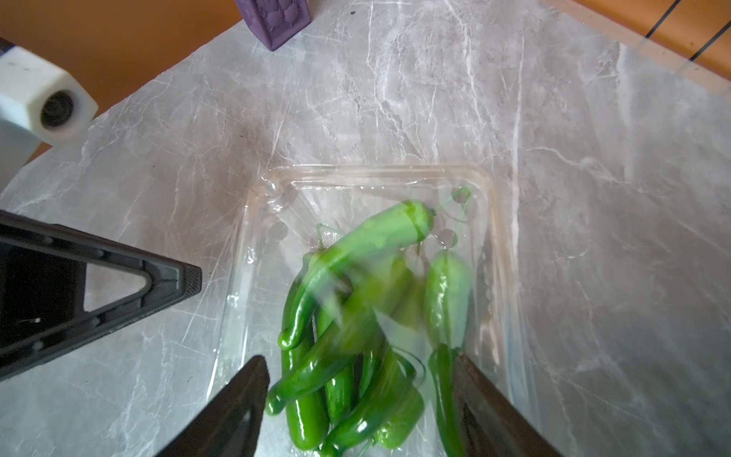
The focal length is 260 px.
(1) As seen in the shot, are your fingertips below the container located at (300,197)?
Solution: yes
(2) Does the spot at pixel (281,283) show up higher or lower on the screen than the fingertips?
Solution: higher
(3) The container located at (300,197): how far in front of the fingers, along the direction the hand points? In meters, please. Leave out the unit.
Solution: 0.133
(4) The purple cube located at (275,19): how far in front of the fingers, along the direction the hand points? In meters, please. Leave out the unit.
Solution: 0.253
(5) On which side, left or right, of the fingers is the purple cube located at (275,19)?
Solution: left
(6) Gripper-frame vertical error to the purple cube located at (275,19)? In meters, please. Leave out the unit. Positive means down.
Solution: -0.144
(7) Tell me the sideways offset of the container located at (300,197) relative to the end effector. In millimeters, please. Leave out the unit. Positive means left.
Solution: +48
